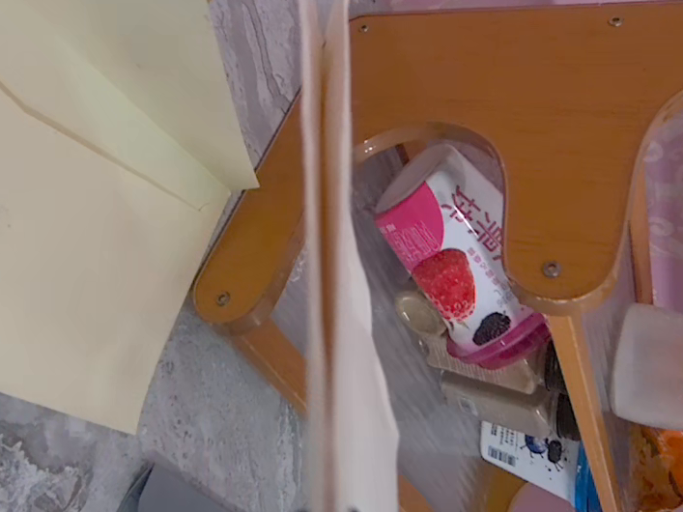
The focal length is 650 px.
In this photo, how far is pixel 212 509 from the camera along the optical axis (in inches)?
13.41

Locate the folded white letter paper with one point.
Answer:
(334,243)

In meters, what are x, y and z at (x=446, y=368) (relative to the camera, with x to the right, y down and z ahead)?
(0.078, 0.076, 0.503)

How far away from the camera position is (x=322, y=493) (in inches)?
3.60

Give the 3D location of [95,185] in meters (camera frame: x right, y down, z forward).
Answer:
(-0.096, -0.026, 0.249)

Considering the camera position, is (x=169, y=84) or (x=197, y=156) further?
(x=197, y=156)

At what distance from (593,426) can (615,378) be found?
7.6 cm

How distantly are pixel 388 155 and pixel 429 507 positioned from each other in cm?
27.6

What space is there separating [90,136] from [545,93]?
192 millimetres

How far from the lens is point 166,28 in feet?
0.74

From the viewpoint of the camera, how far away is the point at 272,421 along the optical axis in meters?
0.38

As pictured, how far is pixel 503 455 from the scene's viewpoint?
0.64 m

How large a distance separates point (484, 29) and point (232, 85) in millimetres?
130

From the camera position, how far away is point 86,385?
26.2 cm

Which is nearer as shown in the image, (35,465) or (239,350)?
(35,465)

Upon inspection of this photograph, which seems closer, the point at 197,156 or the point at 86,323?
the point at 86,323

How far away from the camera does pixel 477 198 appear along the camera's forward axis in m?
0.37

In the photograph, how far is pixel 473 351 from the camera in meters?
0.40
